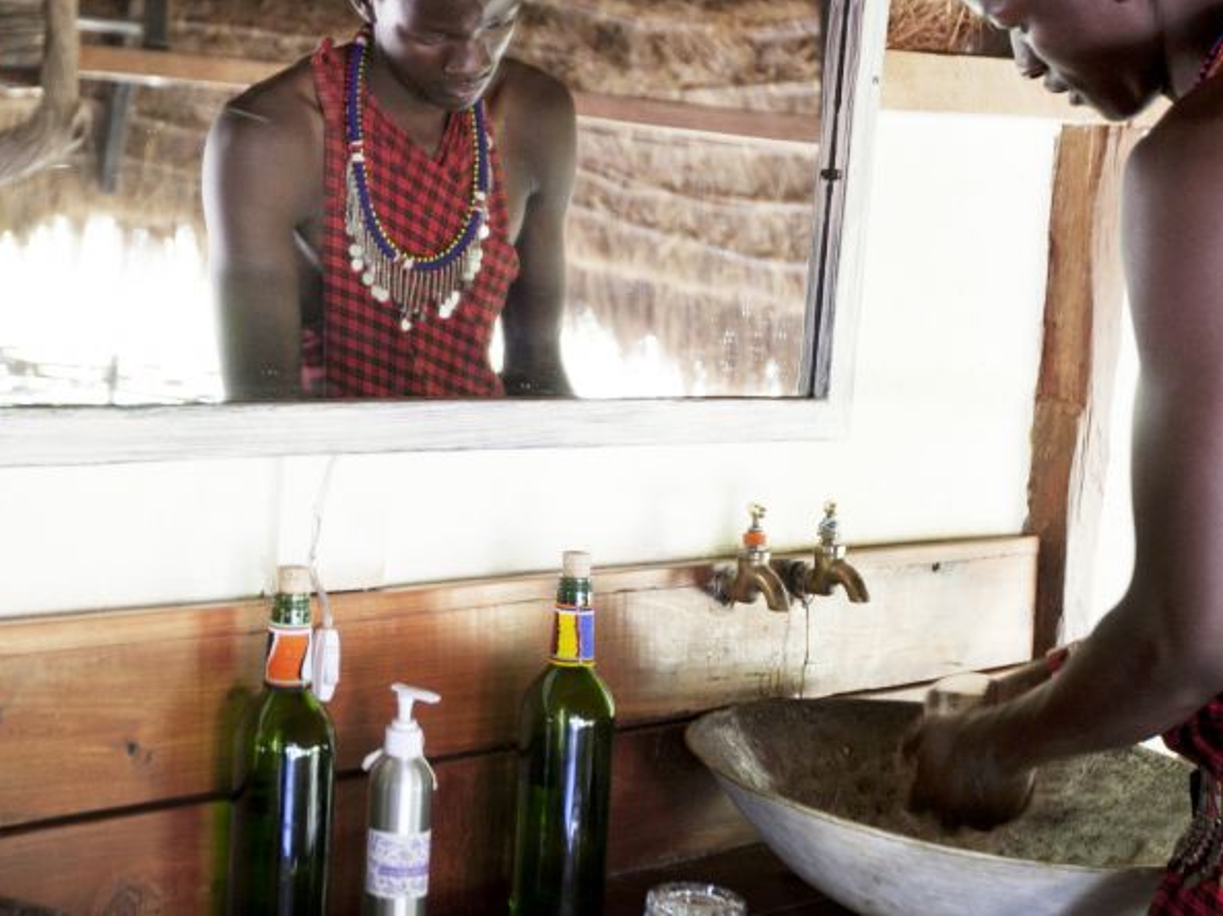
Measure how far the wooden pole located at (1077, 366) and the white string located at (326, 626) are from each other. Approximately 1.14 m.
Which one is deeper in the image, the white string or the wooden pole located at (1077, 366)? The wooden pole.
dist the surface at (786, 300) to the surface at (60, 572)? Approximately 0.86 m.
For my depth test, please say which of the surface at (60, 572) and the surface at (786, 300) is the farther object. The surface at (786, 300).
Please give distance of the surface at (774, 498) from the surface at (803, 242). Approximately 0.28 m.
Find the depth of the surface at (774, 498). Approximately 2.95 m.
i need the depth for the surface at (803, 242) Approximately 2.89 m.
